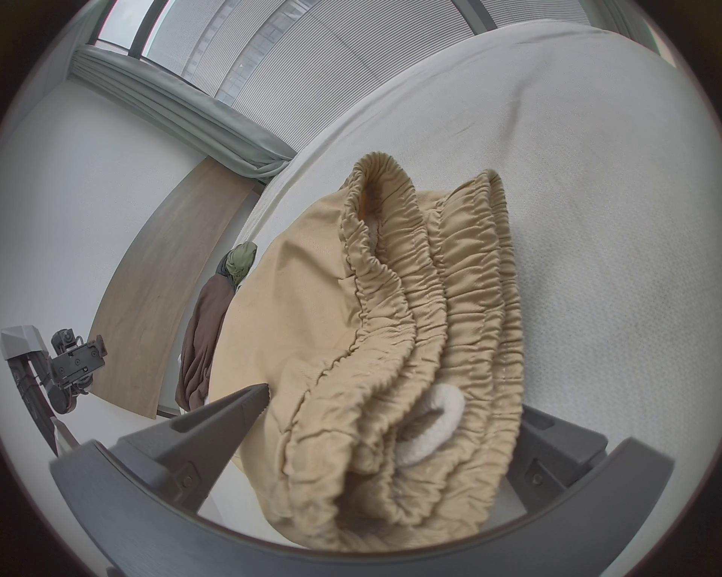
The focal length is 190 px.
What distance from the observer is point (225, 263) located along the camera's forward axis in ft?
1.585

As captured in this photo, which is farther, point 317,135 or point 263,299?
point 317,135

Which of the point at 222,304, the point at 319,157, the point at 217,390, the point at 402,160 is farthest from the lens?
the point at 319,157

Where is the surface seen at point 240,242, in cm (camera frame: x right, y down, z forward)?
(-51.3, -19.9, 74.0)

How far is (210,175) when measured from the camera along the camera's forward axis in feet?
2.987

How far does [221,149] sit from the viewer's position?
0.862 meters

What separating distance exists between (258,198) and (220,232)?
1.267ft

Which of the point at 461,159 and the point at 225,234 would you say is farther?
the point at 225,234

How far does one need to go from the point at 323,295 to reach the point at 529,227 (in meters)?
0.115

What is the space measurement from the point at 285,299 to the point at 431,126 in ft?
0.740

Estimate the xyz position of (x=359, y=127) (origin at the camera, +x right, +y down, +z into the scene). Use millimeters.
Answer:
(-1, -354, 351)

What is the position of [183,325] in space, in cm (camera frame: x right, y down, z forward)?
(-80.2, 16.4, 68.8)

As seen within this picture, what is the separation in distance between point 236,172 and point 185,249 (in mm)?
597

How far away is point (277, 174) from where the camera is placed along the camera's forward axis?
107.6cm

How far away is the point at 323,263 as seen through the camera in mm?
115

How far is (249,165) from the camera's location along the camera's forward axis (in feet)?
3.238

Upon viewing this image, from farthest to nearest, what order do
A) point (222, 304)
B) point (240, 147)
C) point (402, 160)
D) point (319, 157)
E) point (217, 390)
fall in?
point (240, 147)
point (319, 157)
point (222, 304)
point (402, 160)
point (217, 390)

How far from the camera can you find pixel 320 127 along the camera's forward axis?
3.121ft

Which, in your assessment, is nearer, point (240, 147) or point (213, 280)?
point (213, 280)

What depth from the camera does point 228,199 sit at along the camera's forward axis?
38.70 inches

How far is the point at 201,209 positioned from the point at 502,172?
128.9cm

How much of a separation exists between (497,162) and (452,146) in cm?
5.2

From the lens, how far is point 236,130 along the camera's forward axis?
818 mm
